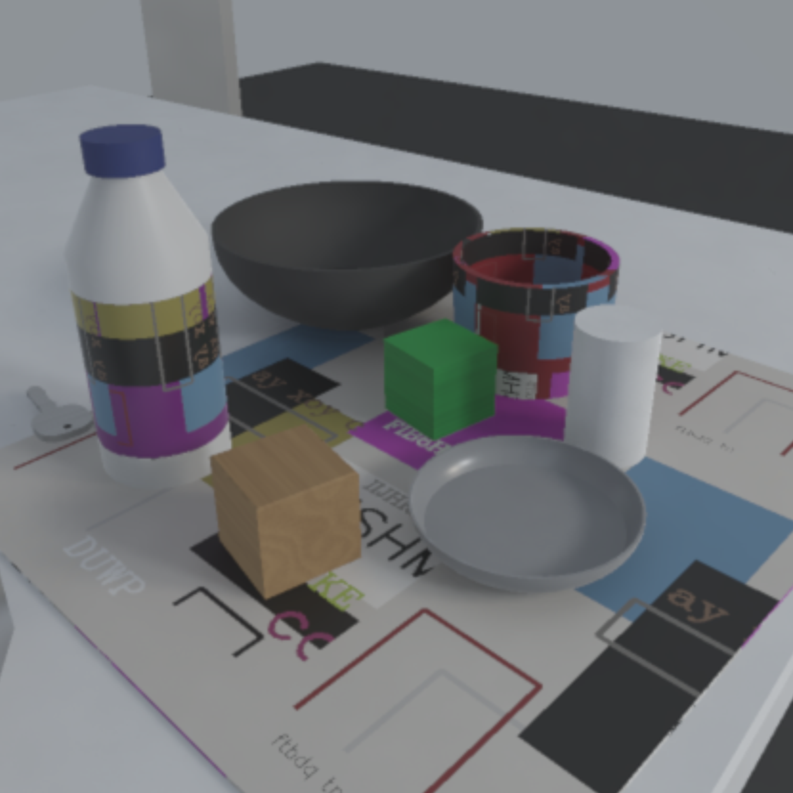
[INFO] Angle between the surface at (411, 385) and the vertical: 0°
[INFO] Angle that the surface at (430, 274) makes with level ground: 82°
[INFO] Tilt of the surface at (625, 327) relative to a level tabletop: 0°
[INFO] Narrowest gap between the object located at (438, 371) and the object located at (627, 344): 3.6 centimeters
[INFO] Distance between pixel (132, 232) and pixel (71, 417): 12.9 centimeters
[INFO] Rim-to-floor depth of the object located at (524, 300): 5.9 centimeters
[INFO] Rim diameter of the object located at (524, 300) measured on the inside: 7.4 centimeters
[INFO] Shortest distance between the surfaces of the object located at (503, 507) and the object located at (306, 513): 2.0 centimeters
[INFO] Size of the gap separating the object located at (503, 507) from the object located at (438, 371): 2.6 centimeters
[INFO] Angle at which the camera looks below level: 30°
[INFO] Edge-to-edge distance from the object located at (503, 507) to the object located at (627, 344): 0.9 centimeters
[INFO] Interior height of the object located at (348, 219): 4.7 centimeters
